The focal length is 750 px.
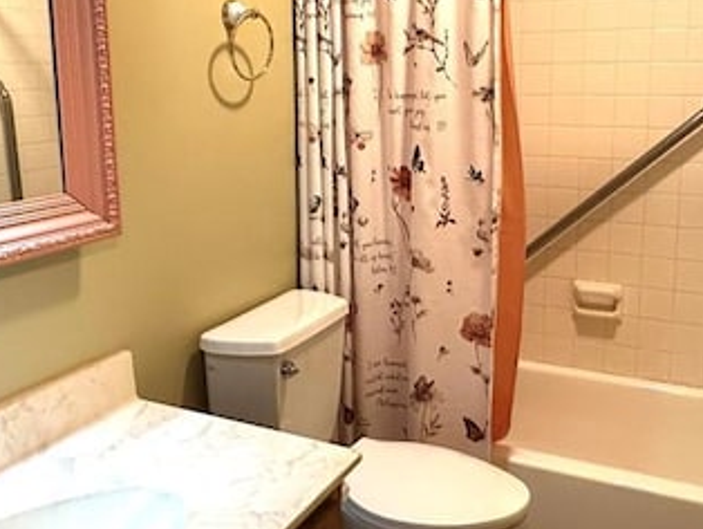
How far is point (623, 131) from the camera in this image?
242cm

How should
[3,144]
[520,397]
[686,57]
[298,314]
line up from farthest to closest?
[520,397] > [686,57] > [298,314] > [3,144]

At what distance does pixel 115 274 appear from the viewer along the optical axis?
1487mm

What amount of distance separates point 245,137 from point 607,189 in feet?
4.18

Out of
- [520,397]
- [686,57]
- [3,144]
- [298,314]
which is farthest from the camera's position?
[520,397]

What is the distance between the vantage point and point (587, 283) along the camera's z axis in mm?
2575

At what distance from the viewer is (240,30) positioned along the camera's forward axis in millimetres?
1738

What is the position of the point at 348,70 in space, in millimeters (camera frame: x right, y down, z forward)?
(-9, -519, 1950)

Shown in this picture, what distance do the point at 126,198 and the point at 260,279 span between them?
0.53 m

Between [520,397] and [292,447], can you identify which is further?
[520,397]

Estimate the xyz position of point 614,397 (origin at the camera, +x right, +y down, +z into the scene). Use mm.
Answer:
(891, 440, 2599)

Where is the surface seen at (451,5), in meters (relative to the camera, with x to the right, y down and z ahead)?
(0.25, -0.65, 1.80)

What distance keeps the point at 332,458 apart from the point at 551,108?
1665mm

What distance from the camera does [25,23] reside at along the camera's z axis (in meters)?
1.24

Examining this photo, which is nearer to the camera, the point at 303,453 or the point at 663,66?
the point at 303,453

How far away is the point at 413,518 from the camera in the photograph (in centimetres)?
165

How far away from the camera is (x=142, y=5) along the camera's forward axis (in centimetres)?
145

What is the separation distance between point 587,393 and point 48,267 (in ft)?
6.28

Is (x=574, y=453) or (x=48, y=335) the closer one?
(x=48, y=335)

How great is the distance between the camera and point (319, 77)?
1.95 metres

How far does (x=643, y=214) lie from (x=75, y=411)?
1.85 m

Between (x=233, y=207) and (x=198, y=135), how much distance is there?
22 cm

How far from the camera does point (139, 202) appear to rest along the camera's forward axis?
1.52 metres
